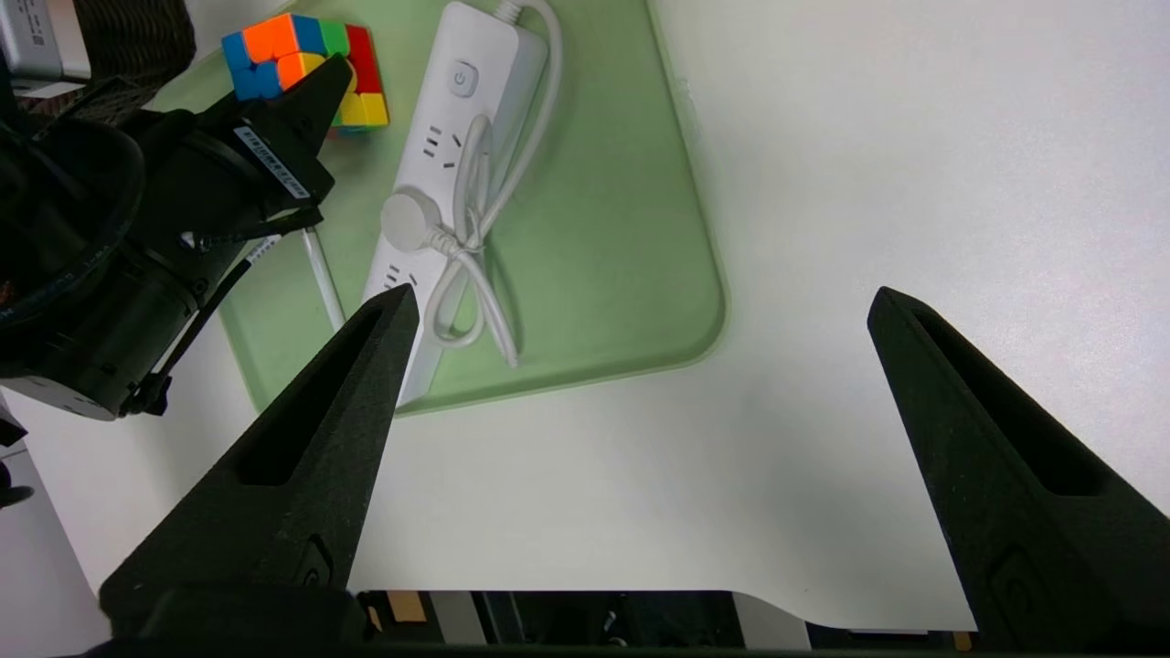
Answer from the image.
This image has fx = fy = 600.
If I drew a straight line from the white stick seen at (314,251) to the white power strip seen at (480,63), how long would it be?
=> 0.192 m.
